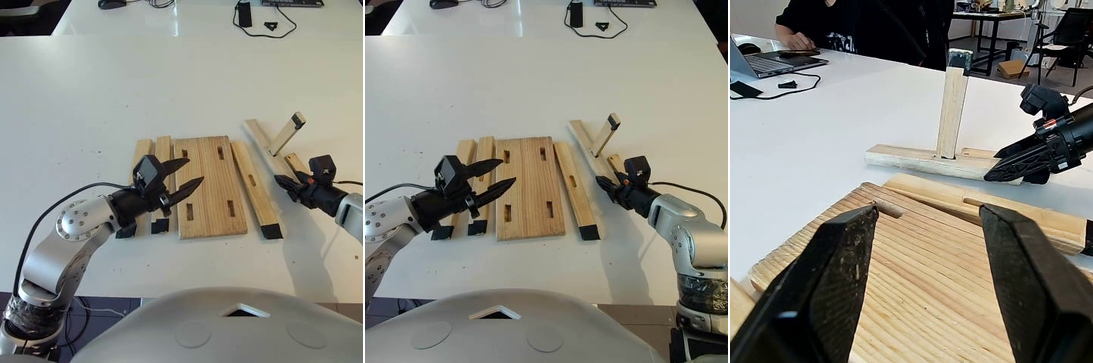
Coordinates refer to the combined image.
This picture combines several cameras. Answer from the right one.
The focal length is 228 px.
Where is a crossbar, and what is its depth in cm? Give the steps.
Position in the image: (952, 105)
Edge pixels: (943, 102), (963, 105)
Span in pixels = sqrt((963 - 943)^2 + (105 - 102)^2) = 20 px
Actual span ≈ 2.5 cm
Depth = focal length * actual span / span in pixels = 228 * 2.5 / 20 = 28.5 cm
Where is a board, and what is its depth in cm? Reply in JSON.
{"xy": [916, 273], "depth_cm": 18.2}
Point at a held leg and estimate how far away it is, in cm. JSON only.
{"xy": [907, 158], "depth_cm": 32.1}
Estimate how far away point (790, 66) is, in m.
0.682
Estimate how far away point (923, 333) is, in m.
0.149
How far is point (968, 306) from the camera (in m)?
0.163
